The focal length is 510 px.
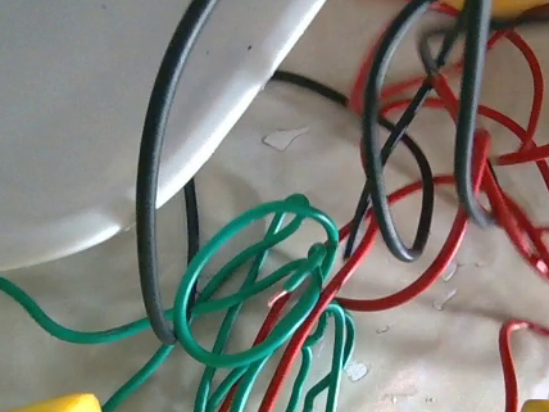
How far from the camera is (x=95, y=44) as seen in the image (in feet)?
0.507

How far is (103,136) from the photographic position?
14.9 cm

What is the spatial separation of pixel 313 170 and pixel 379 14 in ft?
0.212

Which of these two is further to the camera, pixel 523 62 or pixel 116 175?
pixel 523 62

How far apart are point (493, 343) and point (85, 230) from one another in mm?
145

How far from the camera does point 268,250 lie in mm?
157

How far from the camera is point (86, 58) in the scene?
0.502ft

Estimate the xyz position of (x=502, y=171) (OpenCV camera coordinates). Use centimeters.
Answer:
(8.5, -1.3, 18.4)

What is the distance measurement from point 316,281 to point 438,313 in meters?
0.052

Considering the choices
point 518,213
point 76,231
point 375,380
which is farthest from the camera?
point 518,213

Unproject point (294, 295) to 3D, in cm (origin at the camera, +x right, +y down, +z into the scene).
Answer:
(0.6, 2.8, 15.5)

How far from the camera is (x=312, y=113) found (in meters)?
0.170

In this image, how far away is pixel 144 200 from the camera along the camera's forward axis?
0.079m

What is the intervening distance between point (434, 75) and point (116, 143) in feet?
0.364

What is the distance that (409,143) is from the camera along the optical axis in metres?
0.176

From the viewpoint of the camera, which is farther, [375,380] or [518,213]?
[518,213]

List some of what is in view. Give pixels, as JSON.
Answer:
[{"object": "red cable", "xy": [536, 155]}, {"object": "black cable", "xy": [148, 184]}]

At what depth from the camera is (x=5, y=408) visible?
13.3 centimetres
